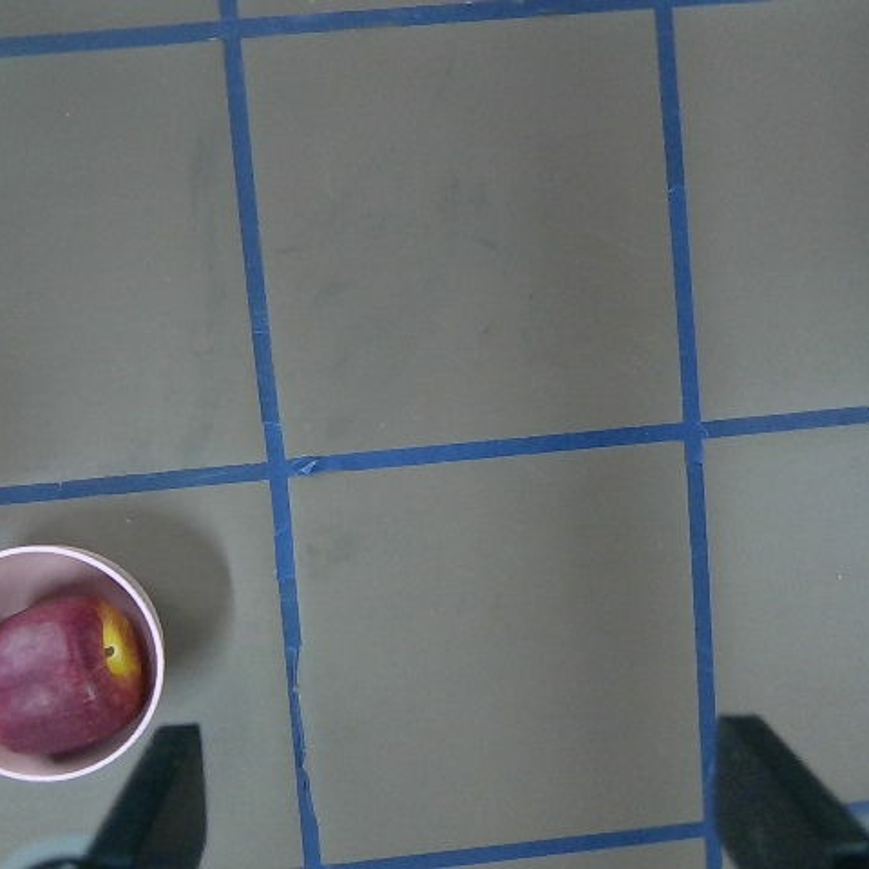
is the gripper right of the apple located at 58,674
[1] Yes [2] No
1
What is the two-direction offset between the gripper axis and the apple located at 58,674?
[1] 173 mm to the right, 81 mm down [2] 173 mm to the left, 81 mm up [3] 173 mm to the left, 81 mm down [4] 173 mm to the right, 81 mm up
3
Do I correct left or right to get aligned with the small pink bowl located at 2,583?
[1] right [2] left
2
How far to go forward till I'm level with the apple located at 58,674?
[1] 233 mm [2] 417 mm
1
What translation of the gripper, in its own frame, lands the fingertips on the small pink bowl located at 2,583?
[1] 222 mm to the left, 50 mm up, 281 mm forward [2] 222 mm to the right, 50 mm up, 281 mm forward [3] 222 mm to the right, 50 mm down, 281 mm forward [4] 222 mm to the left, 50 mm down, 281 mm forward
4
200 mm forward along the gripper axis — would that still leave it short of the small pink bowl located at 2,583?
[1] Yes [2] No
1
